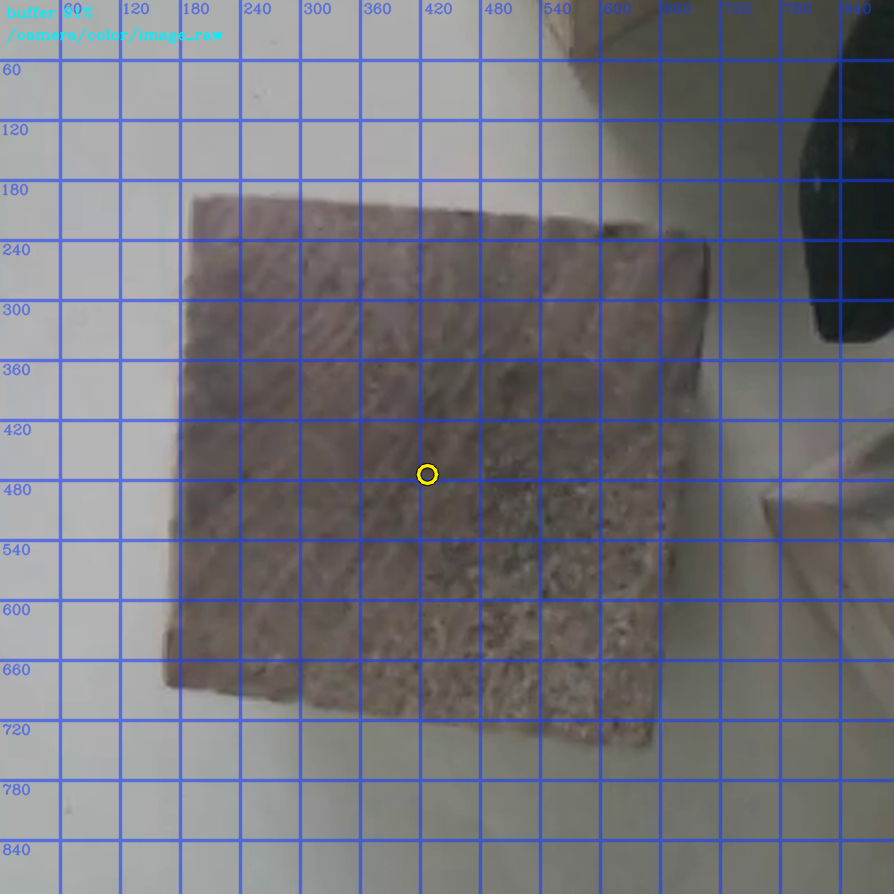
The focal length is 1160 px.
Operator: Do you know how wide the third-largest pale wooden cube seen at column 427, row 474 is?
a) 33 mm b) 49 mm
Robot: b)
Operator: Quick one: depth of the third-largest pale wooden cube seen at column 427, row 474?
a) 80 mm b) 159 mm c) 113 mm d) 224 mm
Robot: c)
